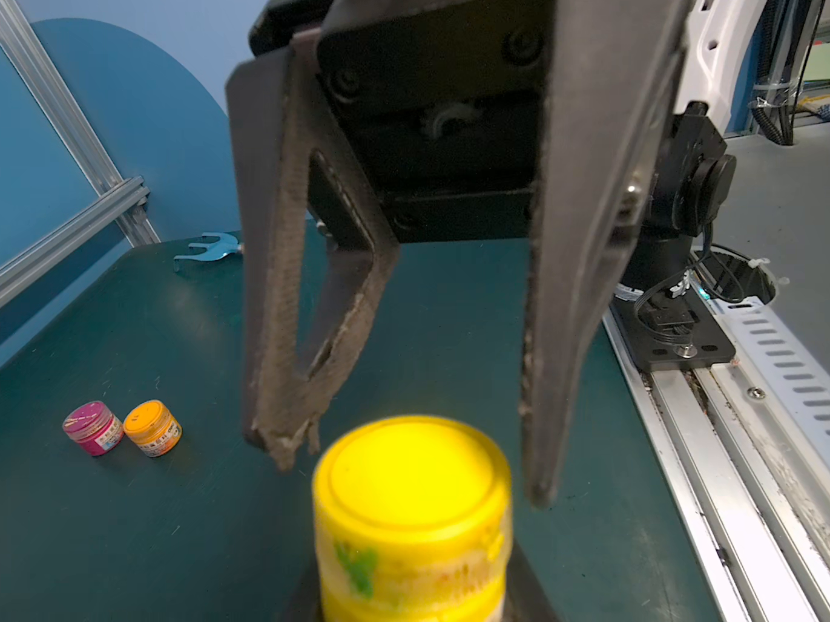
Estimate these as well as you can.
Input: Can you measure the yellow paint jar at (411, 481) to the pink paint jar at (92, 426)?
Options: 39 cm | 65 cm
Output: 39 cm
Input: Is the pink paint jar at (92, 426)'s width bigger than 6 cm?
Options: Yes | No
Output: No
